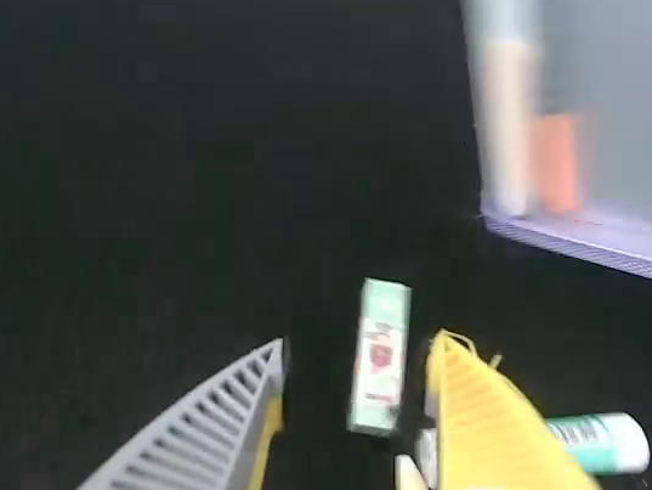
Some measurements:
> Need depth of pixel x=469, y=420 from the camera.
It's about 9.6 cm away.
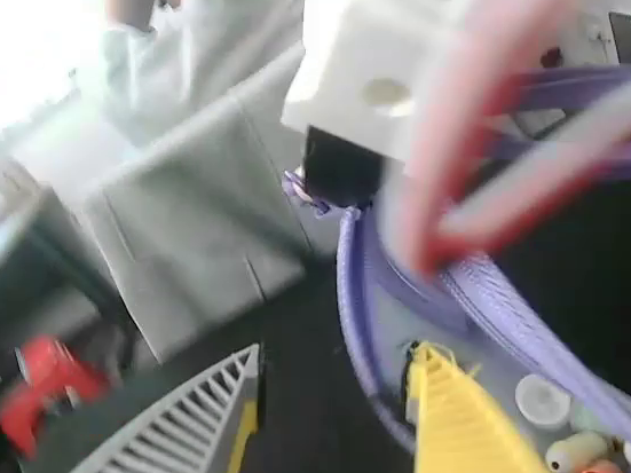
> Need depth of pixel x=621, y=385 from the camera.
It's about 30.0 cm away.
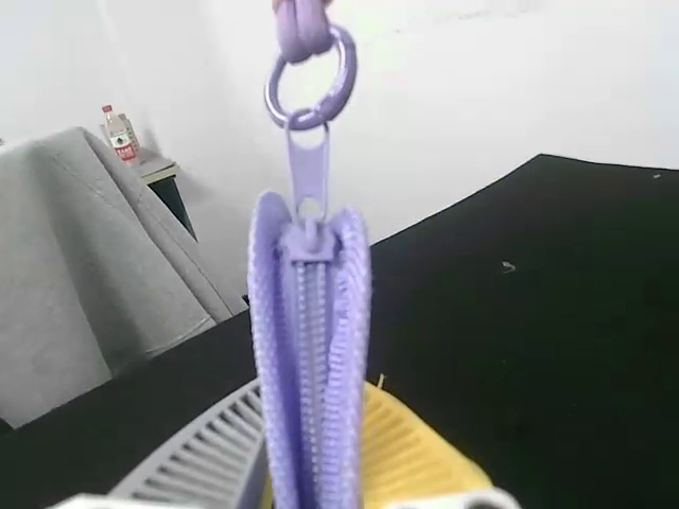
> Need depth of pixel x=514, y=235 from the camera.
It's about 50.1 cm away.
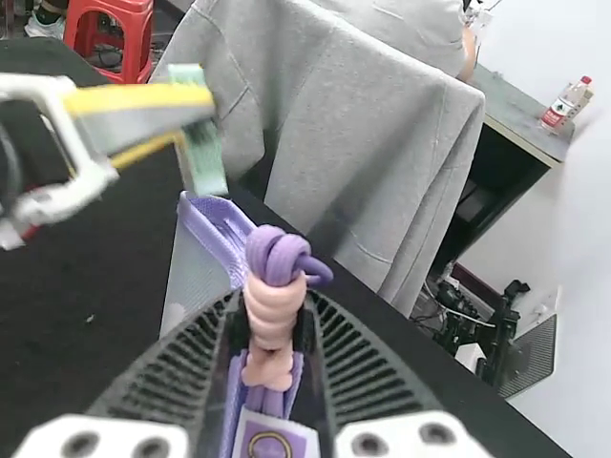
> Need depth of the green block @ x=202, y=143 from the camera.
It's about 20.9 cm away.
